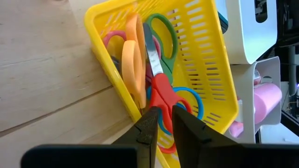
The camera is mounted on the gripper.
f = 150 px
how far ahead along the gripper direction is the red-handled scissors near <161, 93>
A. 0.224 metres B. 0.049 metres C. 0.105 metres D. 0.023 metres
D

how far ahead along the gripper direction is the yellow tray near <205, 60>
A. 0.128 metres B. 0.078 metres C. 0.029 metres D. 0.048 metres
B

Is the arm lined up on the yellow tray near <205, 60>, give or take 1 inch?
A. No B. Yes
A

